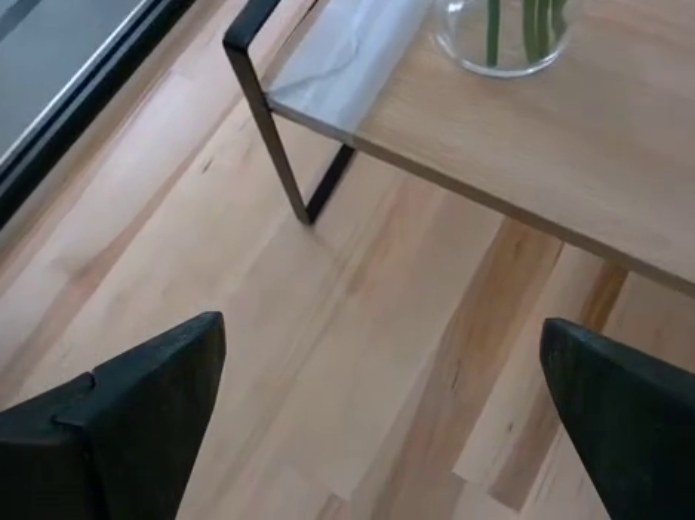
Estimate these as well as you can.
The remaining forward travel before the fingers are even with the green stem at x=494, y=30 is 11.8 centimetres.
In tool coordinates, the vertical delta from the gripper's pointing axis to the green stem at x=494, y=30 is 7.6 centimetres up.
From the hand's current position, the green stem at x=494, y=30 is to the right.
